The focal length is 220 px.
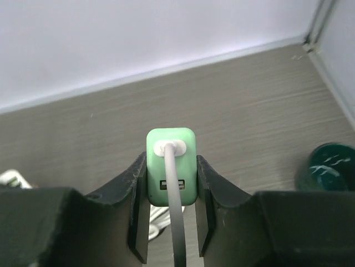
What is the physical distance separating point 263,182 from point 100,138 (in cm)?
36.2

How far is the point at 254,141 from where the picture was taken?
0.43 m

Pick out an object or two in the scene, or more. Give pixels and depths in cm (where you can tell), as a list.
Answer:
- white cable (176, 223)
- green USB charger plug (171, 146): 10.9 cm

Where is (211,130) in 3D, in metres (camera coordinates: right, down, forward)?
(0.070, -0.006, 0.459)

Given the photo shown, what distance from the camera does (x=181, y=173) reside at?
110 mm

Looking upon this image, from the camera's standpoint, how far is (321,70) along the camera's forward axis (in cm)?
47.8

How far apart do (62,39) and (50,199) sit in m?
0.55

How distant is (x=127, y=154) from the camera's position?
0.47m

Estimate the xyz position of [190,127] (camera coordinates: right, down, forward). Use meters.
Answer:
(0.026, -0.012, 0.472)

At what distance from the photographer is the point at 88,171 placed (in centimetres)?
47.0

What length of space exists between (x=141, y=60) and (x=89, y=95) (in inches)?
6.68

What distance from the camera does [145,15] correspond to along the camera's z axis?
0.45 m

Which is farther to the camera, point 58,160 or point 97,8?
point 58,160

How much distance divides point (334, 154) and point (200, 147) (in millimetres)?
226

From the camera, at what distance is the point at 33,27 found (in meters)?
0.45

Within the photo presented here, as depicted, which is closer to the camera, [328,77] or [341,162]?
[341,162]

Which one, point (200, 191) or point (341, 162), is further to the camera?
point (341, 162)

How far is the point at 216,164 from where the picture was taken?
0.42m
